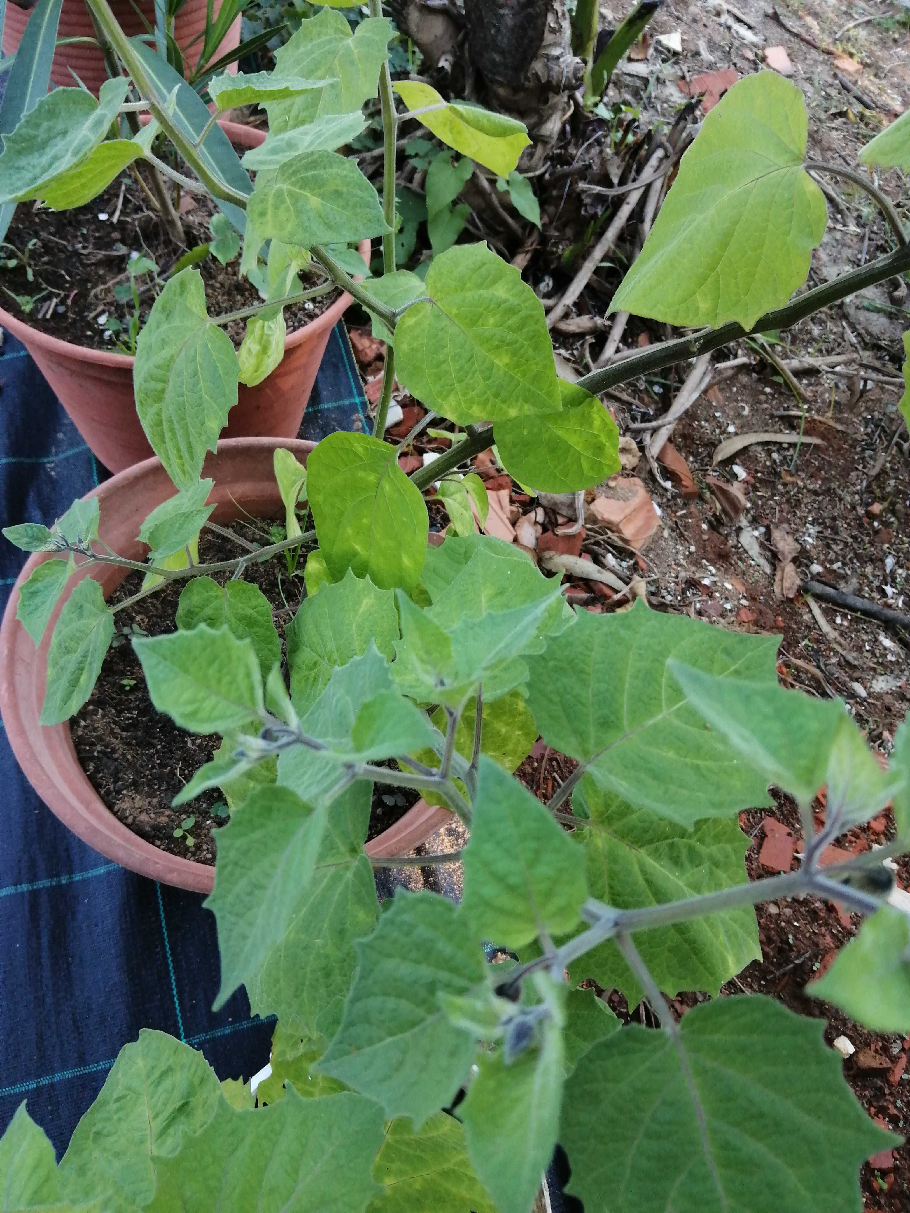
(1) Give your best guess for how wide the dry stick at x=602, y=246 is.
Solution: 1.1 centimeters
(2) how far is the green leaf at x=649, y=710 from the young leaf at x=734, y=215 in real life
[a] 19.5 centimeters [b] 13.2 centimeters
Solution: a
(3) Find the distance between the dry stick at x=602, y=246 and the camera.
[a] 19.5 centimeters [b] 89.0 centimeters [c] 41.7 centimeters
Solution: b
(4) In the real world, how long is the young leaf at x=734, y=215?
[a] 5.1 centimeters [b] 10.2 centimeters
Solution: b
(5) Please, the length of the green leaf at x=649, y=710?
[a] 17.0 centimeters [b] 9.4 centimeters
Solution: b
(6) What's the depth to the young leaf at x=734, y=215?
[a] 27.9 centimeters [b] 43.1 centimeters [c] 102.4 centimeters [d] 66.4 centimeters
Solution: b
